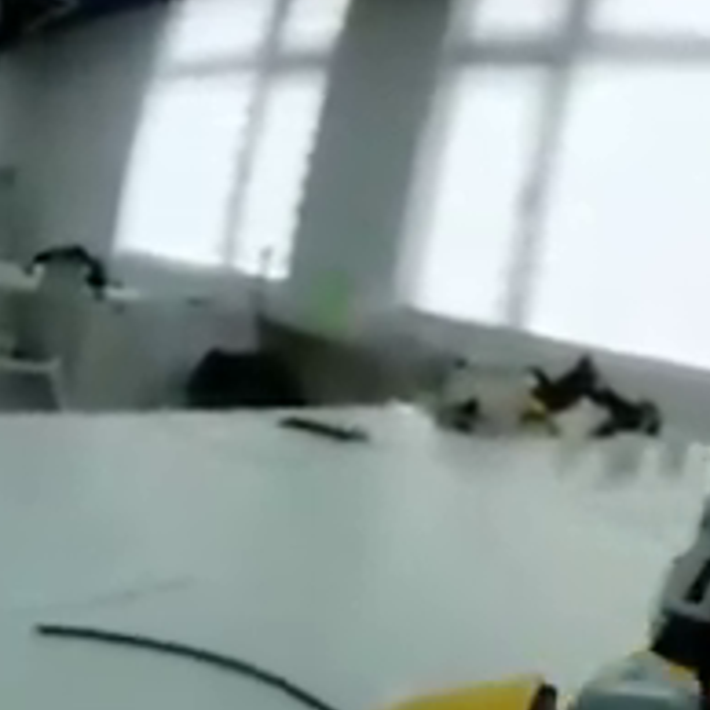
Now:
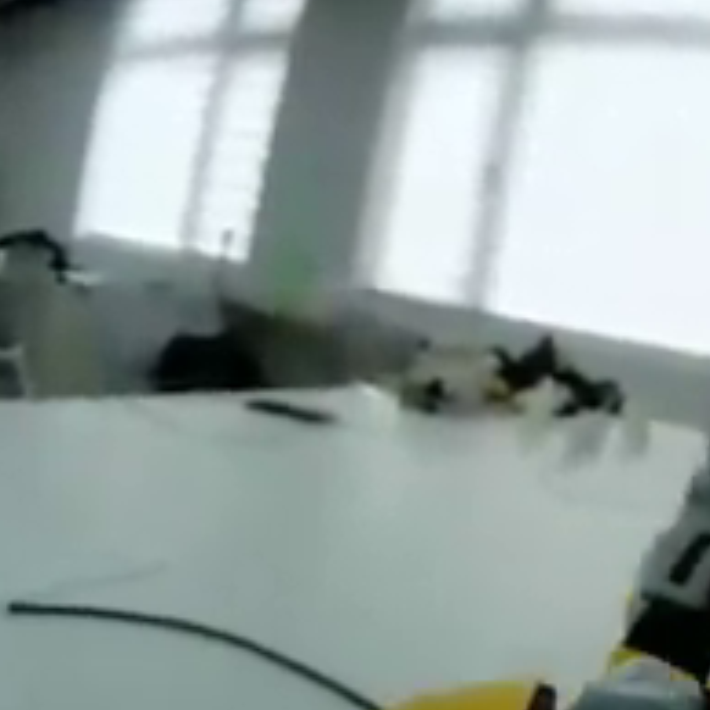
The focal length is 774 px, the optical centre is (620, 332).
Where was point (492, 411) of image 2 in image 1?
[528, 431]
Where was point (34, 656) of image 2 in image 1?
[52, 675]
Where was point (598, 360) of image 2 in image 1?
[637, 381]
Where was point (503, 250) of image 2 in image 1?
[542, 270]
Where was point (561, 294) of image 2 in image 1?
[600, 314]
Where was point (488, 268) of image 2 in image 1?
[528, 289]
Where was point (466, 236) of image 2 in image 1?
[506, 256]
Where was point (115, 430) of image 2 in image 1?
[144, 443]
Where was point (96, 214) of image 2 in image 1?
[136, 231]
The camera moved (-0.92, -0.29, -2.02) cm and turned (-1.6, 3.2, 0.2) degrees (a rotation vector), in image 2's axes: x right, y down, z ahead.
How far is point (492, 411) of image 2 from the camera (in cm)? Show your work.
Match in image 1: (528, 431)
Lens distortion: small
Without the rotation = (528, 431) rotated by (1.6, -3.2, -0.2) degrees = (484, 410)
Shift in x = 484 − 492 = -8 px, too small to triangulate
Depth by eye ≈ 180.4 cm
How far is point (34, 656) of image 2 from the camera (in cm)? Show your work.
Match in image 1: (52, 675)
Lens distortion: too large to triangulate
Depth by eye ≈ 38.6 cm
